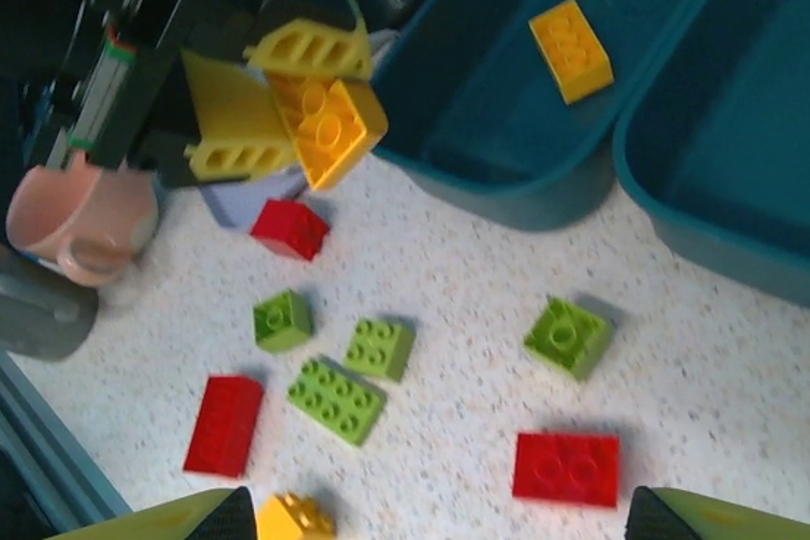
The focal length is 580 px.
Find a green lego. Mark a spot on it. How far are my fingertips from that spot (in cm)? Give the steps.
Where the fingertips would meet: at (440, 517), depth ≈ 9.3 cm
Green lego: at (567, 336), depth ≈ 29.1 cm
Forward = object depth - fingertip depth = 29.1 - 9.3 = 19.8 cm
Right of the fingertips ≈ 6.7 cm
Down from the fingertips ≈ -1.8 cm
Total distance = √(forward² + right² + down²) = √(19.8² + 6.7² + (-1.8)²) = 21.0 cm
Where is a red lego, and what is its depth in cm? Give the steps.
Location: (567, 468)
Opposite edges: (513, 465), (620, 472)
Apparent size = √((620 - 513)² + (472 - 465)²) = 107 px
True size ≈ 4.8 cm
Distance from the camera = focal length × true size / apparent size = 580 × 4.8 / 107 = 26.0 cm
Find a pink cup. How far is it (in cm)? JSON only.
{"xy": [78, 217], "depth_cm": 44.1}
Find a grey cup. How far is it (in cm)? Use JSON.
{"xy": [19, 313], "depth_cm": 45.0}
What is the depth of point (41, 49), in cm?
14.3
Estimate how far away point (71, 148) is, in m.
0.168
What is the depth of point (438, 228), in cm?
37.8
